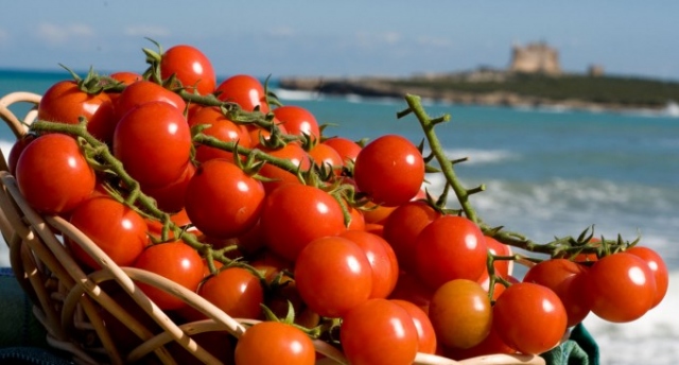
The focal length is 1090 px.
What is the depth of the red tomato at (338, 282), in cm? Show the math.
Edges: (333, 235), (333, 317)
Physical span: about 3.0 cm
Span in pixels = 317 - 235 = 82 px
Depth = focal length * physical span / span in pixels = 1090 * 3.0 / 82 = 39.9 cm
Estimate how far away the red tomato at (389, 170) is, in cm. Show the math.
Edges: (389, 134), (389, 206)
Physical span: about 3.1 cm
Span in pixels = 206 - 134 = 72 px
Depth = focal length * physical span / span in pixels = 1090 * 3.1 / 72 = 46.9 cm
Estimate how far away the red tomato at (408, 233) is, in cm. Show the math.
Edges: (430, 206), (400, 265)
Physical span: about 2.9 cm
Span in pixels = sqrt((430 - 400)^2 + (265 - 206)^2) = 66 px
Depth = focal length * physical span / span in pixels = 1090 * 2.9 / 66 = 47.9 cm
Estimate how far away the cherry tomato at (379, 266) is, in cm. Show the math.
Edges: (352, 230), (385, 298)
Physical span: about 3.0 cm
Span in pixels = sqrt((385 - 352)^2 + (298 - 230)^2) = 76 px
Depth = focal length * physical span / span in pixels = 1090 * 3.0 / 76 = 43.0 cm
